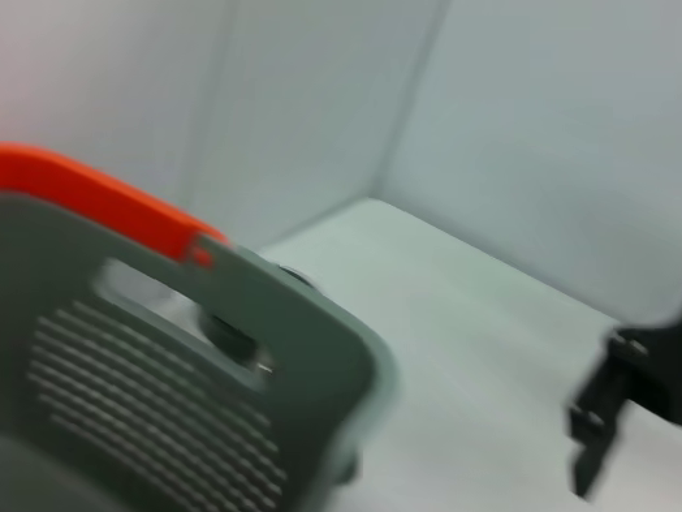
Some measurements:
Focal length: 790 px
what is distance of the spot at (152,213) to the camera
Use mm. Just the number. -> 396
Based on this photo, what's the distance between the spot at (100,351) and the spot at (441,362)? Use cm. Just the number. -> 33.9
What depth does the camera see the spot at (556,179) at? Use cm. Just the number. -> 84.9
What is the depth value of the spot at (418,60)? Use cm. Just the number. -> 86.4
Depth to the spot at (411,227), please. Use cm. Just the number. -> 90.9
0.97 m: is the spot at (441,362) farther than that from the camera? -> no
